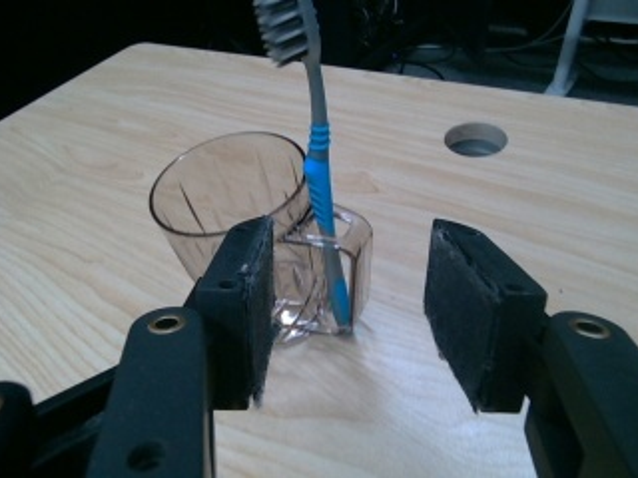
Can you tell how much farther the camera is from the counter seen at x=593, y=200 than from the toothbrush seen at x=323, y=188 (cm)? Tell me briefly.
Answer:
It's 11.1 cm deeper.
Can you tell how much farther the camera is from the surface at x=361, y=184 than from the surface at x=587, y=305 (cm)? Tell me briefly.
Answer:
It's 10.2 cm deeper.
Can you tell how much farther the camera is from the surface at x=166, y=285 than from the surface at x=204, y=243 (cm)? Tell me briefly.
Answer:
It's 11.4 cm deeper.
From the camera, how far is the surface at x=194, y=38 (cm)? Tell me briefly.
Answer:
Around 140.1 cm.
